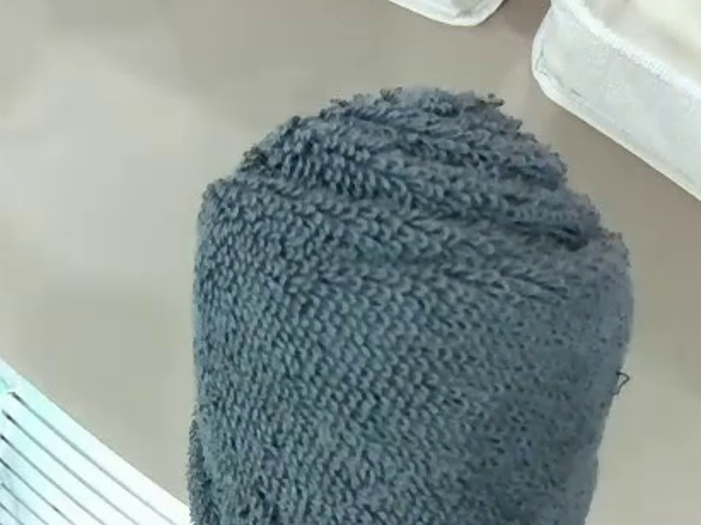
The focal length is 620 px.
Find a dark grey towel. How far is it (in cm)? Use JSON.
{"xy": [405, 406], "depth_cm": 7.5}
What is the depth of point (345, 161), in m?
0.079
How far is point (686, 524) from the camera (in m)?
0.315
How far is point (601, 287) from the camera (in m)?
0.080
